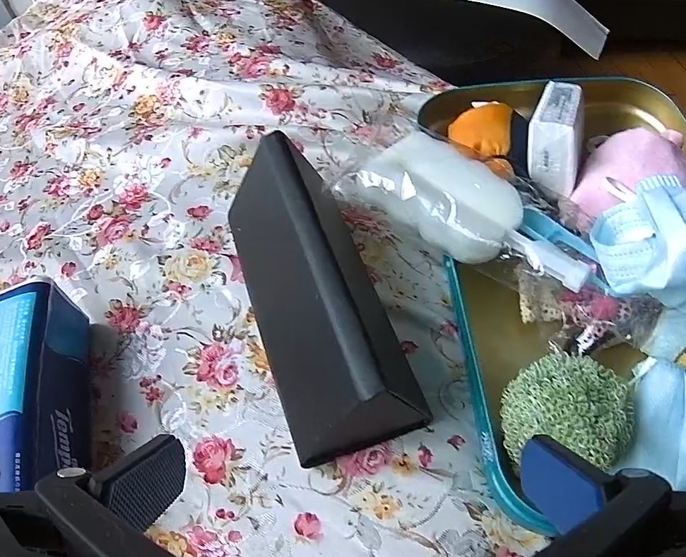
Question: Give me the depth of the spot at (292, 219). Answer in cm. Just the number.
Answer: 23.9

Question: What is the true 3D distance from the long black triangular case at (322, 309) to the orange plush at (482, 129) (cm)? Just the number.
Answer: 16.5

Question: Does the blue tissue pack at (4, 372) lie beyond 10 centimetres of the camera? True or false?
Answer: true

Question: depth from camera for the spot at (291, 123)
Answer in cm. Just the number.
Answer: 37.0

